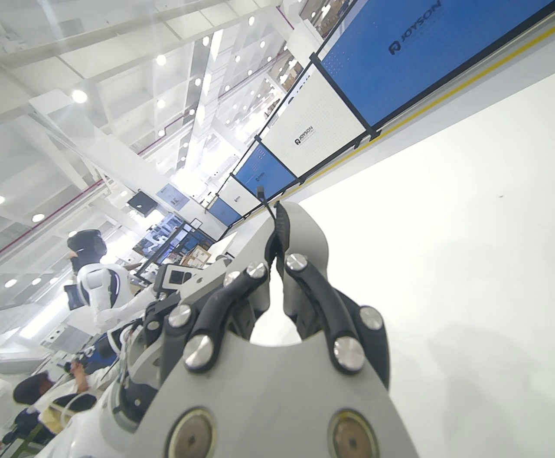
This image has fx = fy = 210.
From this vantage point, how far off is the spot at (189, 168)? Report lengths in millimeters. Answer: Relative to the camera, the spot at (189, 168) sits at a depth of 7505 millimeters.
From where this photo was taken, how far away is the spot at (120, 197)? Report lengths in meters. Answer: Looking through the camera, the spot at (120, 197) is about 6.828 meters away.
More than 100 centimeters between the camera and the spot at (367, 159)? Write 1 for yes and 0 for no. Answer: 1
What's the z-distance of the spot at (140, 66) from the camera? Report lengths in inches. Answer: Seen from the camera, the spot at (140, 66) lies at a depth of 203.5 inches.
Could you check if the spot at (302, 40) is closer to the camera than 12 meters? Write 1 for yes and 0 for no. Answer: 1
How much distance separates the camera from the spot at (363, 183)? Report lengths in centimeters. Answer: In camera coordinates, the spot at (363, 183) has a depth of 47.1 centimeters.
